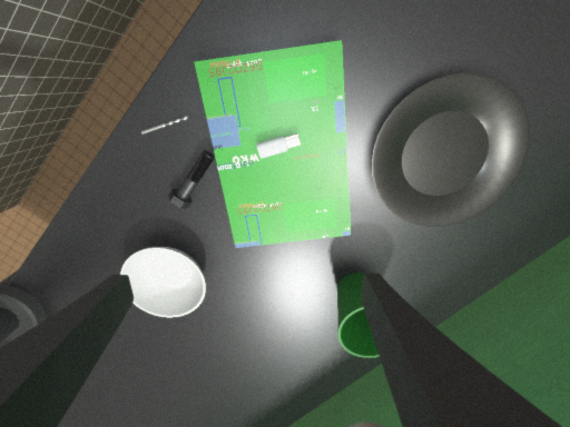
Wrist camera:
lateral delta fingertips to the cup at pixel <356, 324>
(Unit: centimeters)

right 11.4 cm

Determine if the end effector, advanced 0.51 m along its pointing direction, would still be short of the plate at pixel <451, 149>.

no

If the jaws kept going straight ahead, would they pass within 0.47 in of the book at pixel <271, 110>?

no

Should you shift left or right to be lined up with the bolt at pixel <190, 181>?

left

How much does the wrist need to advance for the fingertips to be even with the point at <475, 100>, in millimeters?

282 mm

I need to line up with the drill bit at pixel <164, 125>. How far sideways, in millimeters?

left 127 mm

